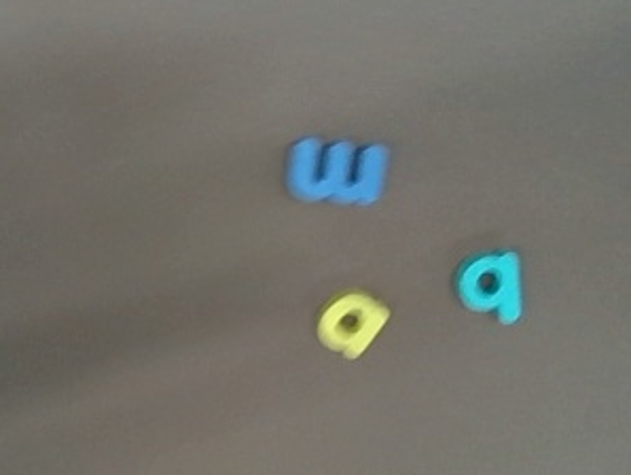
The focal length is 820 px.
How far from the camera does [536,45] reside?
0.340 metres

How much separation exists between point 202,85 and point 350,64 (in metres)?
0.059

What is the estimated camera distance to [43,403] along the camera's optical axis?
352mm

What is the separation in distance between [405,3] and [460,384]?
17.1cm

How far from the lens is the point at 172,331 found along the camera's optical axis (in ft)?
1.154

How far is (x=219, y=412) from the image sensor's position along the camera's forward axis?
36.9 cm

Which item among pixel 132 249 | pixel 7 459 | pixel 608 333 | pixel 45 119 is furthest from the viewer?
pixel 608 333

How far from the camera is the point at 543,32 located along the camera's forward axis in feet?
1.110

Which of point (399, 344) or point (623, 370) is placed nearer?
point (399, 344)

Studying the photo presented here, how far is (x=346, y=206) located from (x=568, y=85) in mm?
101

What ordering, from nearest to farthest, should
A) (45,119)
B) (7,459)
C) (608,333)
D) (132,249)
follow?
(45,119), (132,249), (7,459), (608,333)

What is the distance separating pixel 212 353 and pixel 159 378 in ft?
0.085

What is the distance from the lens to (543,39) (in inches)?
13.35

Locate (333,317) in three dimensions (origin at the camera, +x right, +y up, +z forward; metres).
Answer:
(0.006, -0.033, 0.356)

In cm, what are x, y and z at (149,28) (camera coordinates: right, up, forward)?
(-6.4, 8.0, 30.7)

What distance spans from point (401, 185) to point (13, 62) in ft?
0.540

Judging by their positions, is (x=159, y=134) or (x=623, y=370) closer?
(x=159, y=134)

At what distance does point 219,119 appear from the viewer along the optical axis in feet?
1.065

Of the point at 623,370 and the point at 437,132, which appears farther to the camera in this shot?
the point at 623,370

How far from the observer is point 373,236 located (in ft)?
1.163

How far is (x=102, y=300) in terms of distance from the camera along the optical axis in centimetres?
34.1

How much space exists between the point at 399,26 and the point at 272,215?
91mm

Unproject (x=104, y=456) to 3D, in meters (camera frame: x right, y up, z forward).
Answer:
(-0.095, -0.099, 0.366)
